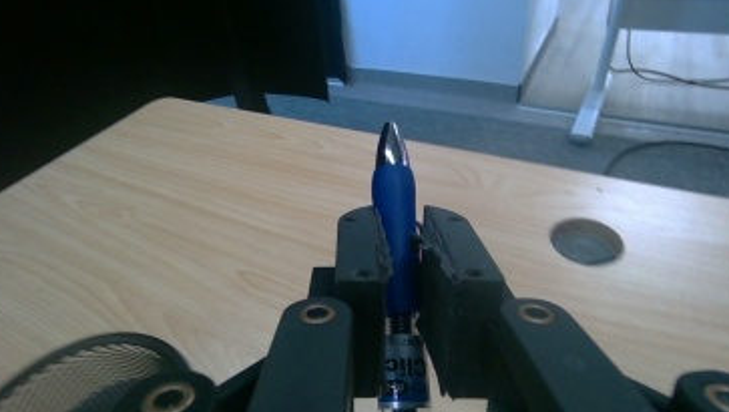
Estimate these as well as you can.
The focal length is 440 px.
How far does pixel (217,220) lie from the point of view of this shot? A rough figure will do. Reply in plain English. 385 millimetres, roughly.
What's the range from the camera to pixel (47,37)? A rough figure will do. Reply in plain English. I'd say 992 millimetres.
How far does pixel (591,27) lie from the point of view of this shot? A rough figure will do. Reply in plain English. 2218 millimetres, roughly.
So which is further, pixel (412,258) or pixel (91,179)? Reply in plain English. Farther: pixel (91,179)
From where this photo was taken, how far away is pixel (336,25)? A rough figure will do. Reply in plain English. 1859 millimetres.
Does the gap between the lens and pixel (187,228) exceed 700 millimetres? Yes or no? no
